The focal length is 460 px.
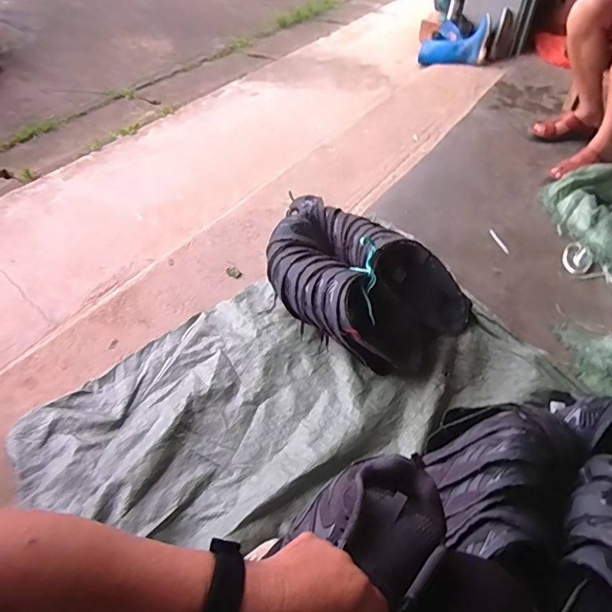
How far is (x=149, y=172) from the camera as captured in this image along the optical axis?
187.2 centimetres

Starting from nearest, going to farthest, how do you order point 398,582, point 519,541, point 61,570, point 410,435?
point 61,570, point 398,582, point 519,541, point 410,435

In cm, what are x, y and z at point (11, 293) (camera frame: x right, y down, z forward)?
(-83.9, -3.6, 131.2)

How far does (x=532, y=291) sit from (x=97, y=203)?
1504 mm

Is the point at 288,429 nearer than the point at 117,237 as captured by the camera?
Yes

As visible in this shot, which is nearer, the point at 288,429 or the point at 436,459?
the point at 436,459

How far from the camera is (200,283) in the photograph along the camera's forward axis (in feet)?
4.224

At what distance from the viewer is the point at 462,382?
1.063 metres

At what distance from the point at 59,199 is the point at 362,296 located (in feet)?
4.286

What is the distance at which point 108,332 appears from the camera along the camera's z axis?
116.9 centimetres

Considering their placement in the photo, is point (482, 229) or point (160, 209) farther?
point (160, 209)

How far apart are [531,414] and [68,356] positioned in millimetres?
1033

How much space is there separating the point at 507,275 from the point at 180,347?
3.018ft

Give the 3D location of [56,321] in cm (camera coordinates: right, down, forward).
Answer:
(-67.9, 4.1, 124.9)

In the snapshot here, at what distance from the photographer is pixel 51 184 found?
69.52 inches

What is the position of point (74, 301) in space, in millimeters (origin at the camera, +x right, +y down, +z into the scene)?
(-648, -13, 1285)

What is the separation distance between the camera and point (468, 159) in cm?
179.7

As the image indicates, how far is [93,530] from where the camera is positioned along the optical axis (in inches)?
11.69

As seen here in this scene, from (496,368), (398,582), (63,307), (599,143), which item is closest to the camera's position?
(398,582)

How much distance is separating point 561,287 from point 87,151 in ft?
6.394

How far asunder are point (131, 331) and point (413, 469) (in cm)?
91.6

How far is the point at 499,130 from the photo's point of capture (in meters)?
1.958

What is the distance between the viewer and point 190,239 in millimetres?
1448
